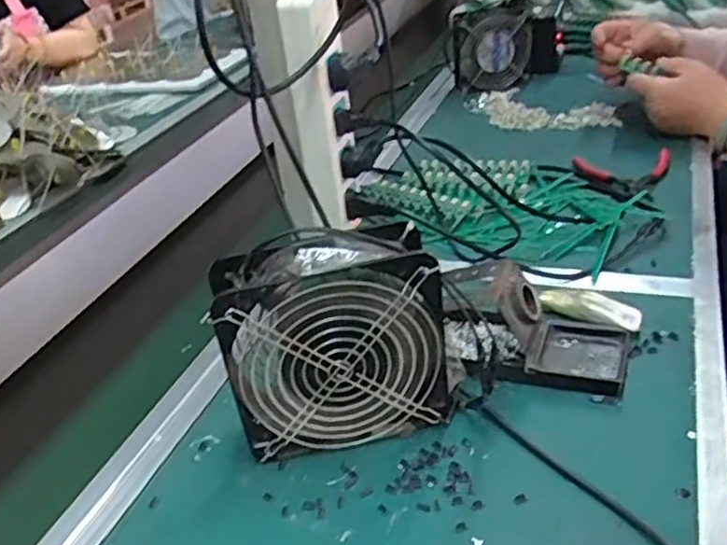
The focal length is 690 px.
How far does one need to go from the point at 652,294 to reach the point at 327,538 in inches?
14.84

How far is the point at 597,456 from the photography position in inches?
18.57

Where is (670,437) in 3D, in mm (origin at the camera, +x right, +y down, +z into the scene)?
(215, 116, 488)

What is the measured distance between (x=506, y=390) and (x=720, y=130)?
55.8 centimetres

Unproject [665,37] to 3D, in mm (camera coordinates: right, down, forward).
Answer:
(412, -317, 1004)

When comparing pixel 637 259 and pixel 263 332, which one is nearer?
pixel 263 332

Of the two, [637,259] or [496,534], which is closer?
[496,534]

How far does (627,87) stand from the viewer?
0.976 metres

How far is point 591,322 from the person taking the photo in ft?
1.922

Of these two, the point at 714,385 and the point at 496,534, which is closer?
the point at 496,534

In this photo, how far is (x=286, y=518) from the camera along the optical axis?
45.7 cm

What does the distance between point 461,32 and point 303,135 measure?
0.553 meters

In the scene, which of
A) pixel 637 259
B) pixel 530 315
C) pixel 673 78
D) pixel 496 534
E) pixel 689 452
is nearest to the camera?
pixel 496 534

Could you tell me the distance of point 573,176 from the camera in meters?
0.846

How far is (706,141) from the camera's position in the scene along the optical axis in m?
0.909

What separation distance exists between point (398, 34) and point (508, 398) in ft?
3.630

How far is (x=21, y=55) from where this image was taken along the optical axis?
1.423 m

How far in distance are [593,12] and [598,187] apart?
673 millimetres

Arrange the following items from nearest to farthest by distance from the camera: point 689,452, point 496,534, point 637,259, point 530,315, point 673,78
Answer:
1. point 496,534
2. point 689,452
3. point 530,315
4. point 637,259
5. point 673,78

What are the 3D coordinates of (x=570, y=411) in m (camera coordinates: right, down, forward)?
(0.155, 0.105, 0.520)

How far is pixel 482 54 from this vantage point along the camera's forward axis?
1.119 m

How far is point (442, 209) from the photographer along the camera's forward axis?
0.781m

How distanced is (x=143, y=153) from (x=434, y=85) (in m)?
0.479
